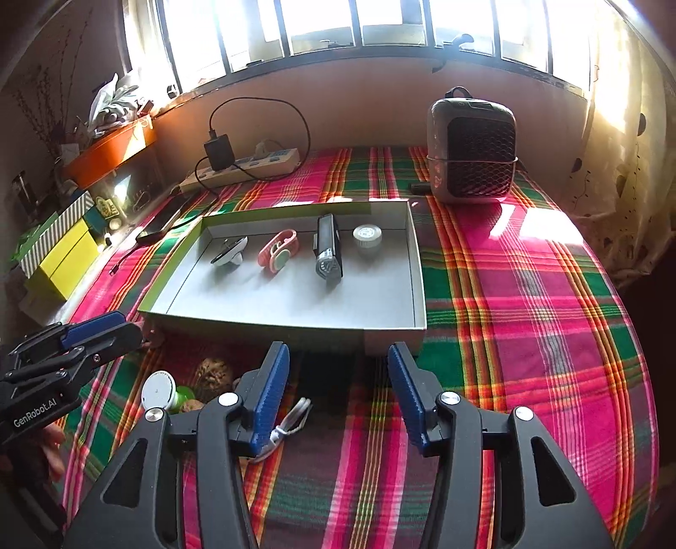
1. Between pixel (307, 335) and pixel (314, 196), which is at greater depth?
pixel (314, 196)
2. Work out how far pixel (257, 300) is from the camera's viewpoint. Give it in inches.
8.8
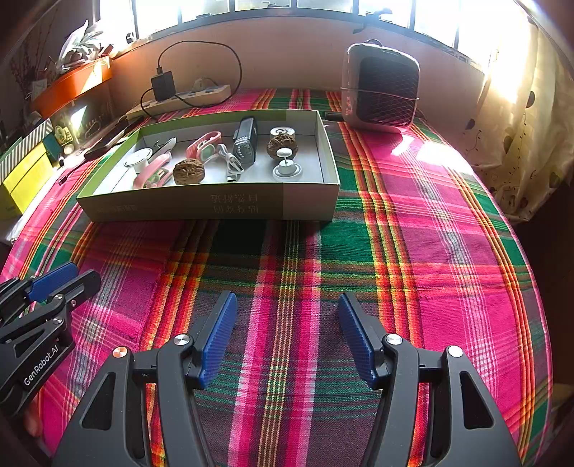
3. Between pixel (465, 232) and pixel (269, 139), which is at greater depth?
pixel (269, 139)
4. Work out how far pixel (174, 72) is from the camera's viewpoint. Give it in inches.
15.2
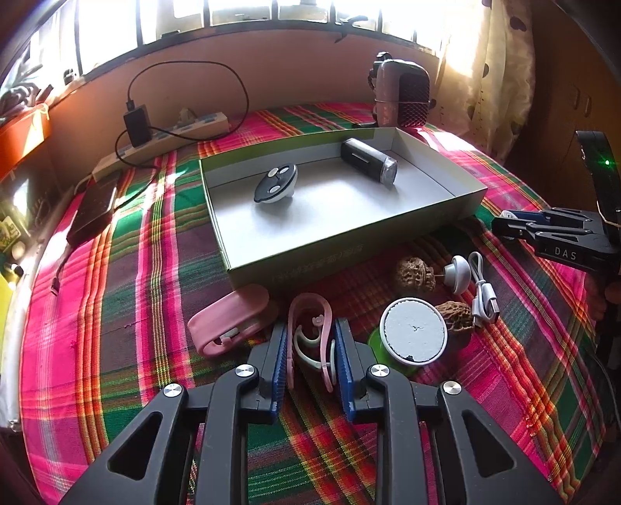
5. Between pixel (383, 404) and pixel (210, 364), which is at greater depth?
pixel (210, 364)
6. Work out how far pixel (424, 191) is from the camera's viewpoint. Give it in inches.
8.8
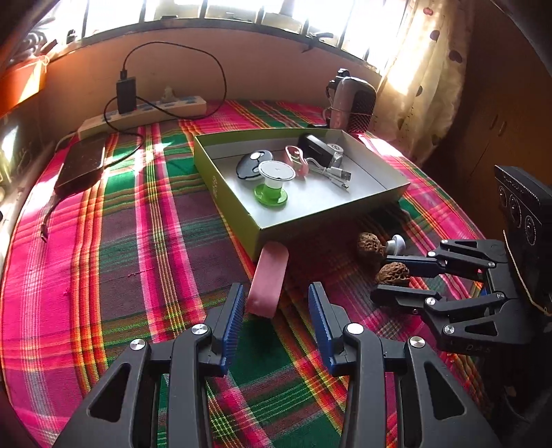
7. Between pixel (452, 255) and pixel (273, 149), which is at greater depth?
pixel (273, 149)
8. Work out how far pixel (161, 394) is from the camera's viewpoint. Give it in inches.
3.2
